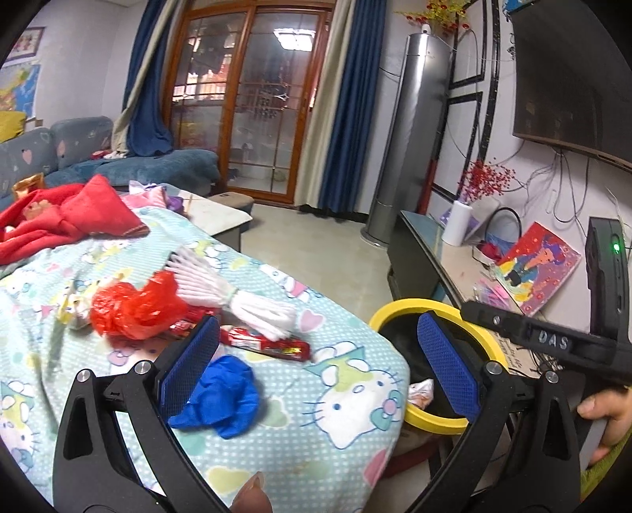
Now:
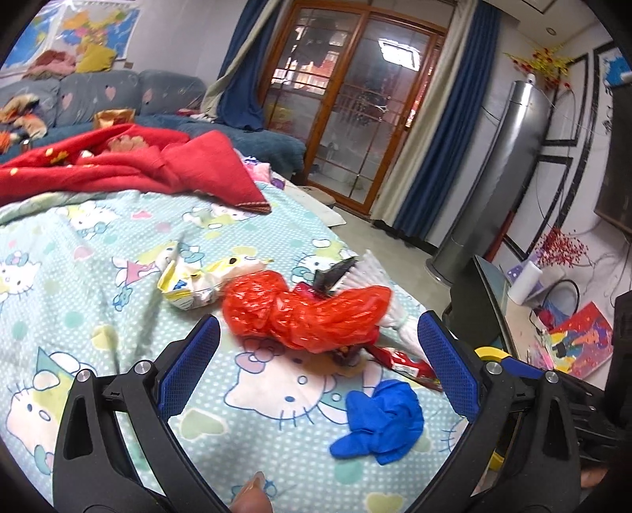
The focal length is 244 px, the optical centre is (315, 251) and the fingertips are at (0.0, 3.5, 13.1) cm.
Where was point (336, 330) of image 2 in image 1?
[137, 315]
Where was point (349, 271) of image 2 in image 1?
[166, 264]
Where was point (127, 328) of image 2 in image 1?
[43, 351]
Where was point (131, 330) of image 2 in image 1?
[45, 351]
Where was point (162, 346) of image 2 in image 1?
[66, 359]
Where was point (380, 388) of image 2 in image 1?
[211, 364]
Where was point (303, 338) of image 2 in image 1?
[127, 327]
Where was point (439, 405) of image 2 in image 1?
[293, 376]
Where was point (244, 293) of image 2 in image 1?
[97, 303]
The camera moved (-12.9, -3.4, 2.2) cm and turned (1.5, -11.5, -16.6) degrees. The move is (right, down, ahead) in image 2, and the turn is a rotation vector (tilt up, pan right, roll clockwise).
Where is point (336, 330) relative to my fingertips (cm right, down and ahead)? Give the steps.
Match in image 1: (137, 315)
Lens distortion: too large to triangulate
Estimated depth: about 15.0 cm
Right of the camera: about 1.3 cm
Down from the camera: about 5.1 cm
From the fingertips = (right, down, depth) - fingertips = (1.3, 5.1, 15.0) - (0.0, 3.5, 13.1) = (1.3, 1.6, 1.9) cm
Would the fingertips close on that exact spot? no
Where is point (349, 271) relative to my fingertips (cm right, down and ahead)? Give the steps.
Match in image 1: (166, 264)
Lens distortion: too large to triangulate
Estimated depth: about 21.1 cm
Right of the camera = (x - centre x) * depth / focal length = (349 - 315) * 21.1 / 244 = 2.9 cm
Down from the camera = (y - centre y) * depth / focal length = (271 - 251) * 21.1 / 244 = 1.7 cm
From the fingertips = (right, down, depth) - fingertips = (2.9, 1.7, 21.1) - (0.0, 3.5, 13.1) = (2.9, -1.8, 8.0) cm
Would the fingertips close on that exact spot? no
